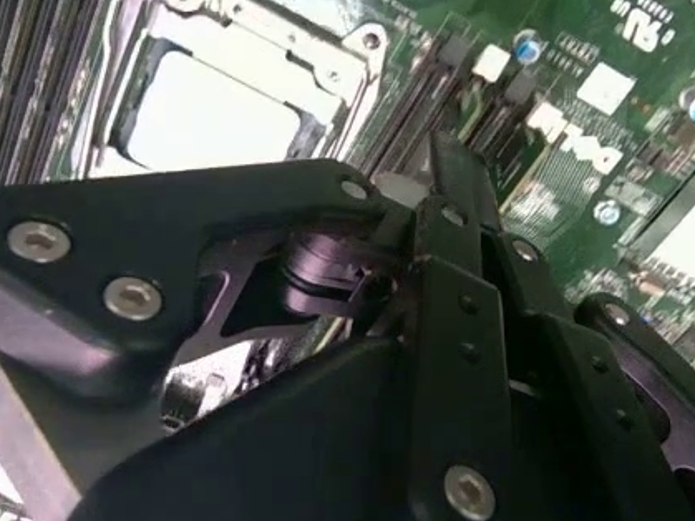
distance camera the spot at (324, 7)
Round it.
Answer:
18cm
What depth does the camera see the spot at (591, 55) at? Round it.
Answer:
18cm
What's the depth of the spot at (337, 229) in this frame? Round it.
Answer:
11cm
